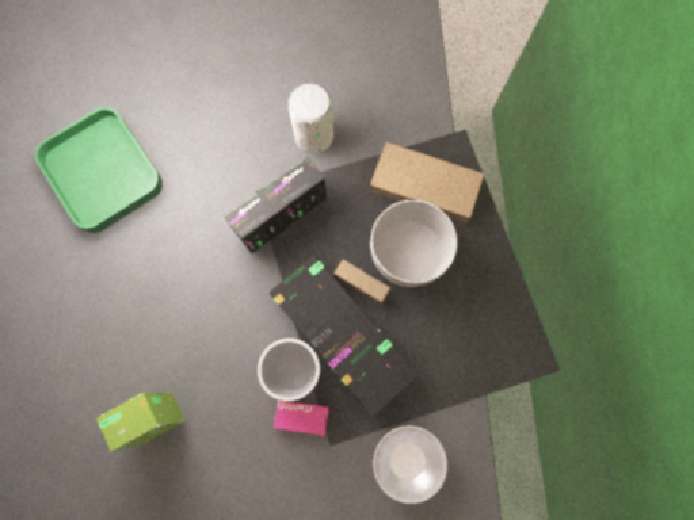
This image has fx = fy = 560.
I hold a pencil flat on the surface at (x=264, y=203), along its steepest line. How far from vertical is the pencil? about 90°
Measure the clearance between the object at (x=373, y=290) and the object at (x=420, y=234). about 1.0 centimetres
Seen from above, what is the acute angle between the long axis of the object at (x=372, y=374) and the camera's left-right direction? about 49°
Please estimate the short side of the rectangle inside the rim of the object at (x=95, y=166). about 14.7 centimetres
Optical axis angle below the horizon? about 77°
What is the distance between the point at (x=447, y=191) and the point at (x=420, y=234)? about 8.3 centimetres
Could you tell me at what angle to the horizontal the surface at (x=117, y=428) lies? about 0°
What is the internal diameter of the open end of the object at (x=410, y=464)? about 10.4 centimetres
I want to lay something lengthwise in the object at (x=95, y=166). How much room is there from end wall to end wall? about 17.2 centimetres
